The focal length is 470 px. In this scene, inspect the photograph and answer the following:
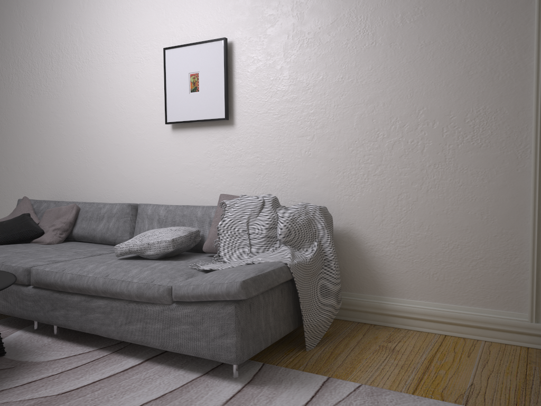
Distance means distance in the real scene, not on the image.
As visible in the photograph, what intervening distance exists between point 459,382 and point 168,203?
2.49 metres

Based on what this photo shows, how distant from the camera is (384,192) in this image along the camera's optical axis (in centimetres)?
289

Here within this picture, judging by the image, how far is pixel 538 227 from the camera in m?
2.49

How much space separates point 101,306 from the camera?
2.46m

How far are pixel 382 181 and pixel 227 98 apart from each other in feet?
4.16

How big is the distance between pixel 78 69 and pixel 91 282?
2.42m

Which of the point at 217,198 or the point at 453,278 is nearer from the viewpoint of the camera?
the point at 453,278

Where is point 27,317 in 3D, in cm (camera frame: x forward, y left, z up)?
(278, 155, -68)

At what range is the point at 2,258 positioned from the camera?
2.97m

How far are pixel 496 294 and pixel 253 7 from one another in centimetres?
242

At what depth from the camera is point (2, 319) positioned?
315 centimetres

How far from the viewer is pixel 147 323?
2315mm

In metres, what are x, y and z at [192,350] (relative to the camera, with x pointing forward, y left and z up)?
(2.19, 0.45, -0.69)

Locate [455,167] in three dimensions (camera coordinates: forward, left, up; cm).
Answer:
(268, -95, 20)

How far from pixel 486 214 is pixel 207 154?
1.98m

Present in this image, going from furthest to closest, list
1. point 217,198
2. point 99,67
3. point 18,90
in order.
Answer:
point 18,90
point 99,67
point 217,198

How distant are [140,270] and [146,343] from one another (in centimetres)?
38

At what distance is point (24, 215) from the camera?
372 centimetres

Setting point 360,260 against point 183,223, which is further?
point 183,223

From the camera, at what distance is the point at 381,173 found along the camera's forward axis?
289cm

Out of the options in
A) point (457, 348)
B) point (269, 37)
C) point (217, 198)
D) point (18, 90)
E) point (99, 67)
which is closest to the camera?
point (457, 348)

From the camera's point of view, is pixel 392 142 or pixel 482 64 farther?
pixel 392 142

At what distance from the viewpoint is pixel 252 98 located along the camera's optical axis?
3.30 m
